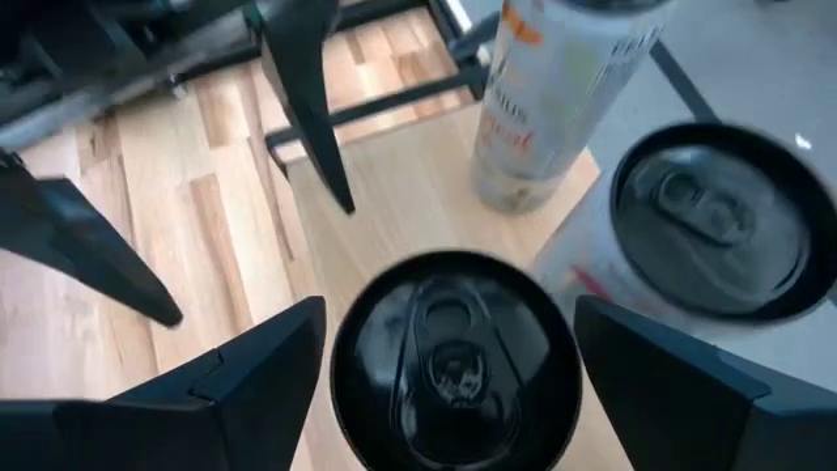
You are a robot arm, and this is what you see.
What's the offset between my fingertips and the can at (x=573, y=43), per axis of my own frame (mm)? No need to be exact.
right 40 millimeters, up 66 millimeters, forward 55 millimeters
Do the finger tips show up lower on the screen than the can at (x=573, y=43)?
yes
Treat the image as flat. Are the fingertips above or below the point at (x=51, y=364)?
above
